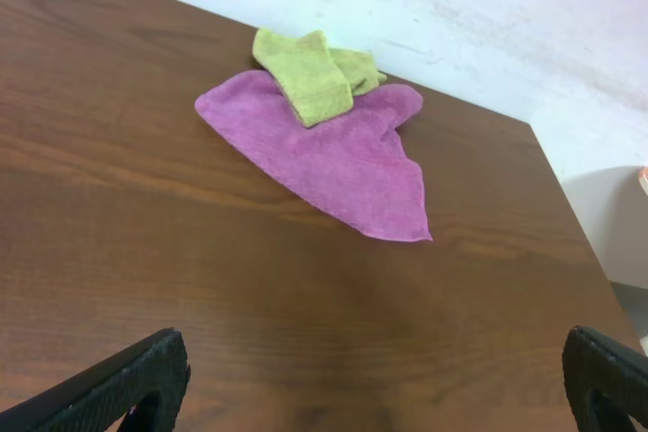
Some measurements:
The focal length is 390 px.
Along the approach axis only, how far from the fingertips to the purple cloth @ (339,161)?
Approximately 0.388 metres
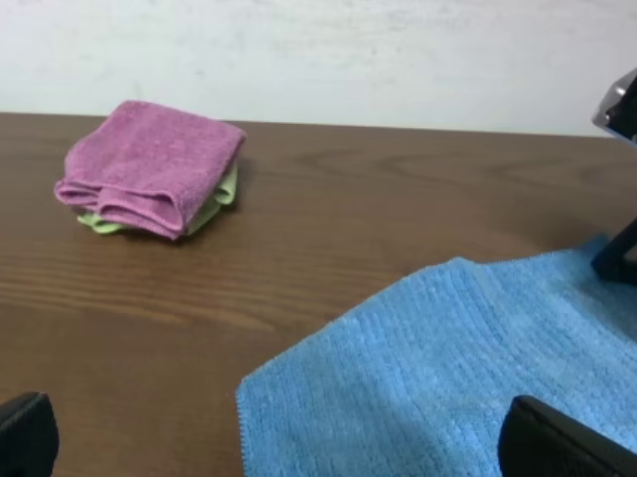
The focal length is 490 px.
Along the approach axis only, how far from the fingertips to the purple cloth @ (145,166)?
Approximately 0.316 metres
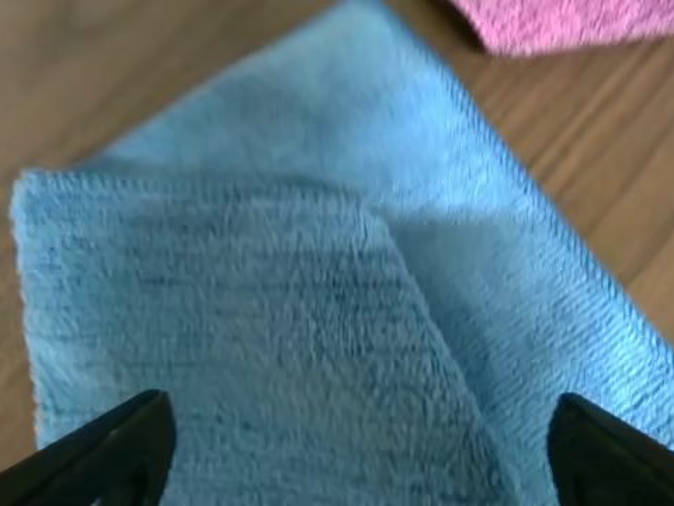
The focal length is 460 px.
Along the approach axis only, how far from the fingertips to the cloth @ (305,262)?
Approximately 0.038 metres
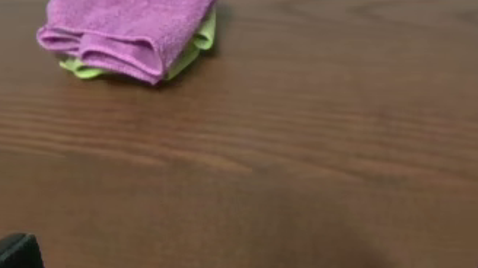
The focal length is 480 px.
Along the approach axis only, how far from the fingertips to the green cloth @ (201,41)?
Approximately 0.324 metres
